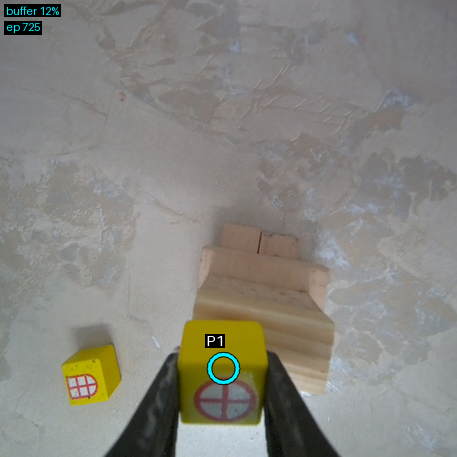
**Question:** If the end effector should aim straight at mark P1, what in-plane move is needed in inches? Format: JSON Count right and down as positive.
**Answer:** {"right_in": 0.1, "down_in": -0.4}

